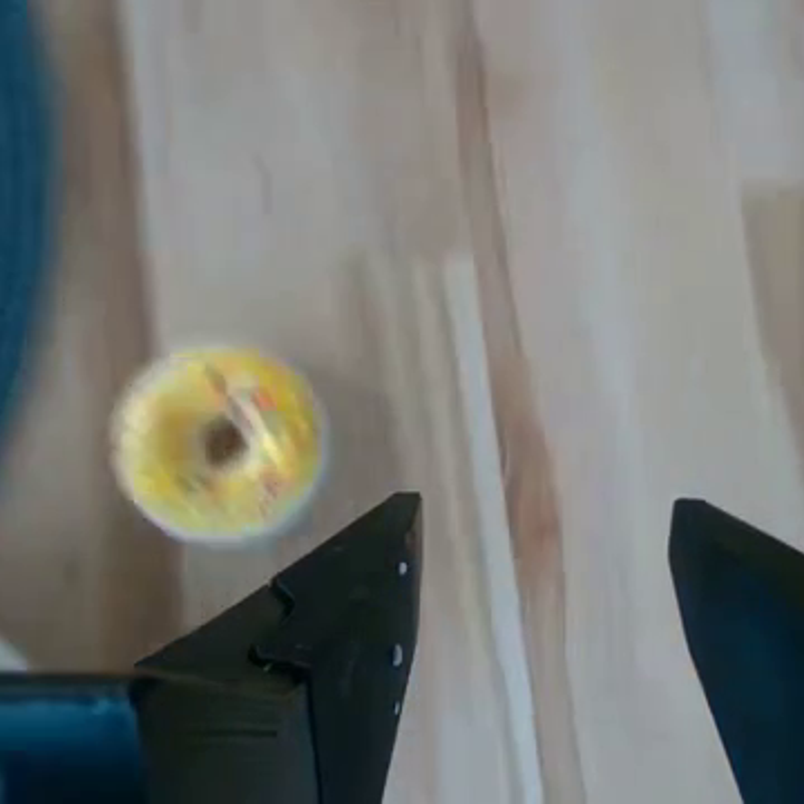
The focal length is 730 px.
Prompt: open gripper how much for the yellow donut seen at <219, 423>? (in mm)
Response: 51 mm.

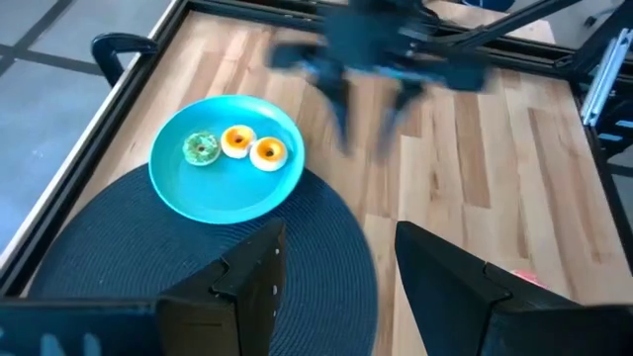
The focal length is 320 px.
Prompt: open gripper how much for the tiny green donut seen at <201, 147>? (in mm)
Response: 47 mm.

